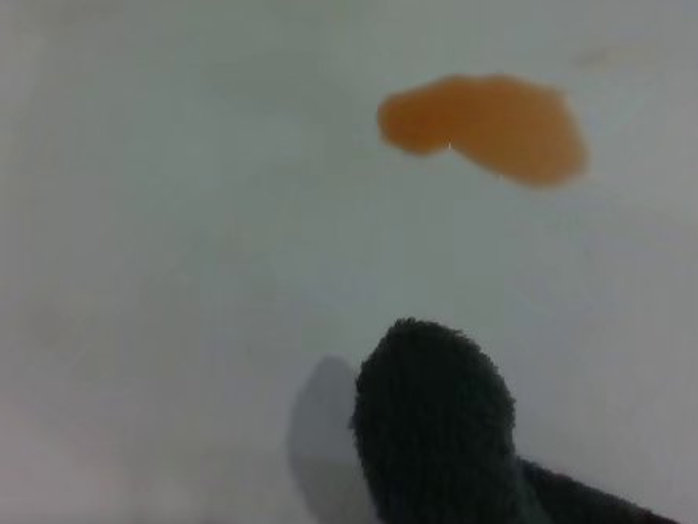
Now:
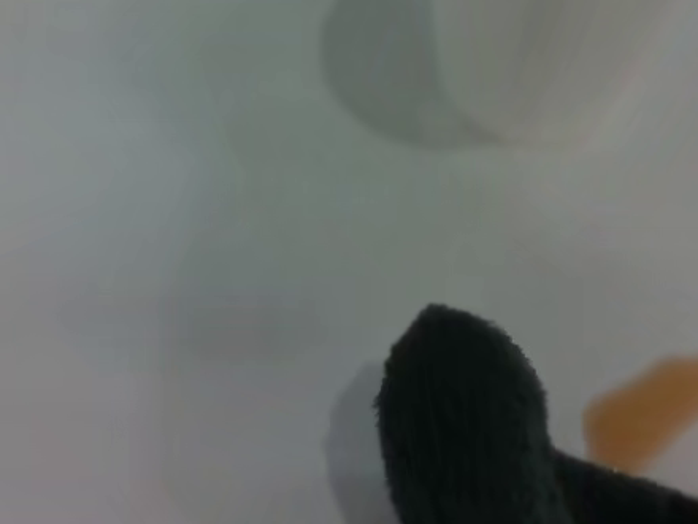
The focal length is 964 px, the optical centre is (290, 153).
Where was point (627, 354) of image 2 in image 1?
[424, 71]
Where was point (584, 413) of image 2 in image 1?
[379, 108]
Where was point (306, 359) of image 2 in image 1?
[151, 35]
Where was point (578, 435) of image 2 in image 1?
[370, 123]
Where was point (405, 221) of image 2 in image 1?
out of view
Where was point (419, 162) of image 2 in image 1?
out of view
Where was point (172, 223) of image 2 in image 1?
out of view
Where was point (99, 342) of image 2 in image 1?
out of view
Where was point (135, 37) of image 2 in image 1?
out of view
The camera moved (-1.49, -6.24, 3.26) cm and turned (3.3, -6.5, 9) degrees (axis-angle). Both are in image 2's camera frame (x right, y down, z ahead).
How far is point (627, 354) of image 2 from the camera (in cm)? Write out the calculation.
In image 1: (424, 71)
Lens distortion: small
Without the rotation = (424, 71) rotated by (-3.3, 6.5, -9) degrees = (526, 96)
Parallax in y = 96 - 354 = -258 px
Pixels from centre = 96 - 153 = -57 px
Depth = (focal length * move down - pixels from centre * move ahead) / parallax = (964 * (-6.24) - (-57) * 3.26) / (-258) = (-6015.36 - (-185.82)) / (-258) = -5829.54 / (-258) = 22.6 cm
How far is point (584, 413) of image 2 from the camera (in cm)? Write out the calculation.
In image 1: (379, 108)
Lens distortion: small
Without the rotation = (379, 108) rotated by (-3.3, 6.5, -9) degrees = (486, 141)
Parallax in y = 141 - 413 = -272 px
Pixels from centre = 141 - 153 = -12 px
Depth = (focal length * move down - pixels from centre * move ahead) / parallax = (964 * (-6.24) - (-12) * 3.26) / (-272) = (-6015.36 - (-39.12)) / (-272) = -5976.24 / (-272) = 22.0 cm
